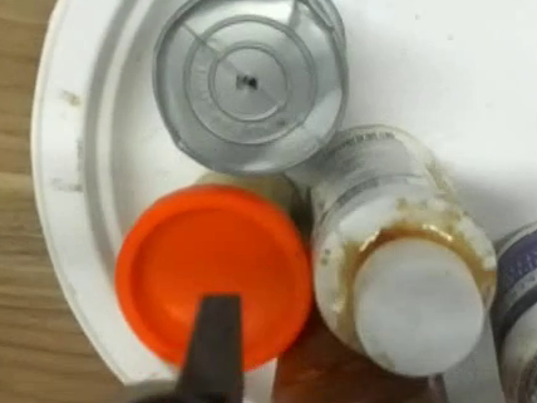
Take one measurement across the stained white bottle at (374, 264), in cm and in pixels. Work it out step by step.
Actual span: about 3.8 cm
Endpoints: (316, 305), (460, 206)
Span in the image = sqrt((460 - 316)^2 + (305 - 206)^2) = 175 px
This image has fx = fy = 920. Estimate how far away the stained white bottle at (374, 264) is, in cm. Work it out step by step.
Distance = focal length * actual span / span in the image = 920 * 3.8 / 175 = 20.0 cm
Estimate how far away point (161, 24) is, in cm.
26.2
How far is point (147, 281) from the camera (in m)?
0.237
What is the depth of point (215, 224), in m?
0.230
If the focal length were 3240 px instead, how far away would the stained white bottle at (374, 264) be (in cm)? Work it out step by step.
Distance = focal length * actual span / span in the image = 3240 * 3.8 / 175 = 70.4 cm
